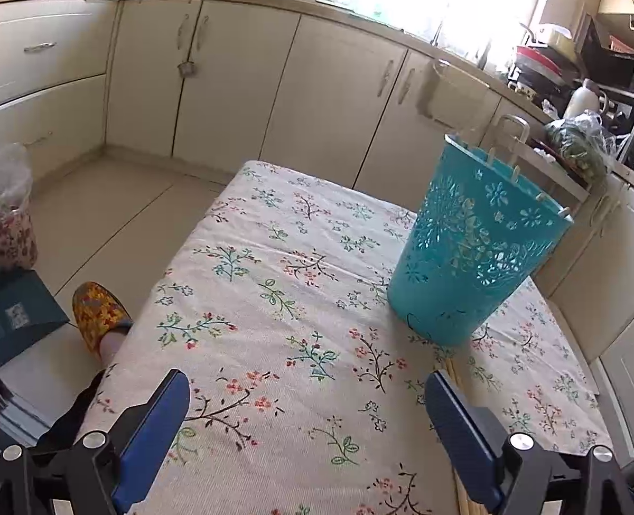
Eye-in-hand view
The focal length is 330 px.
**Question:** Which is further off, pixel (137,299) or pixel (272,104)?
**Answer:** pixel (272,104)

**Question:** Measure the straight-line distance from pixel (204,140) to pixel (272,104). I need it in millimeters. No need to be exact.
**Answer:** about 306 millimeters

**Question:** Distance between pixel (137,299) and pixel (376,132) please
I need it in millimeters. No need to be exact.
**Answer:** about 925 millimeters

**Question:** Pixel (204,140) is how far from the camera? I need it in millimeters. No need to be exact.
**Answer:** about 1157 millimeters

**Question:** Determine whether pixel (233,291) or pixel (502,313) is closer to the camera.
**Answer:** pixel (233,291)

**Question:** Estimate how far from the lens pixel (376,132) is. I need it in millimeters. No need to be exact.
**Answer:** about 1081 millimeters

